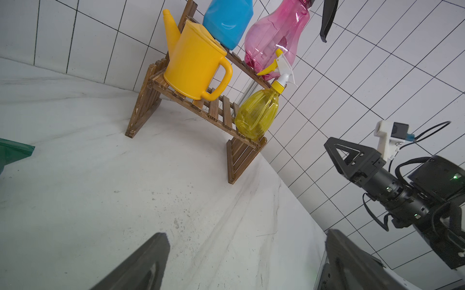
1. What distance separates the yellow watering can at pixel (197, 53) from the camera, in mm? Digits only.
311
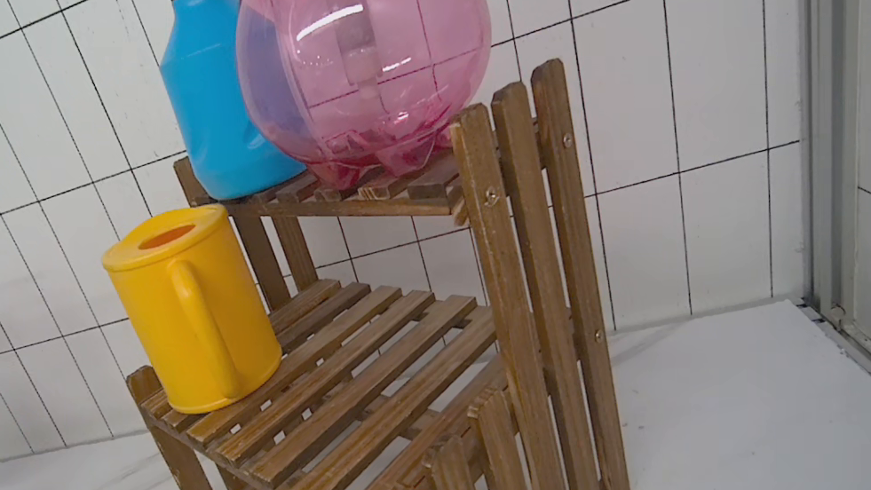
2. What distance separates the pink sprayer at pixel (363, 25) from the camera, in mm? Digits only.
293
